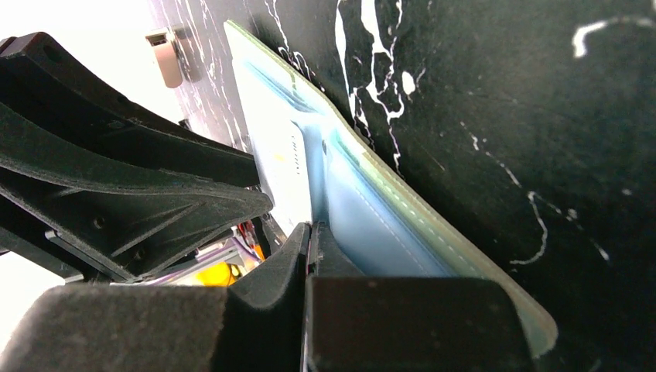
Can you see whether the spot at pixel (366, 24) or the spot at pixel (572, 290) is farther from the camera? Answer: the spot at pixel (366, 24)
The spot at pixel (269, 21) is how far from the camera? Roughly is fine. Answer: approx. 124 mm
I'd like to know the distance between the spot at pixel (377, 122) and the spot at pixel (421, 109). Roughly is fine. Answer: approx. 18 mm
Guess how far the spot at pixel (377, 122) is from the lens. Roughly is fine. Answer: approx. 90 mm
How far from the camera would you say the spot at pixel (273, 92) is? Roughly is fine. Answer: approx. 122 mm
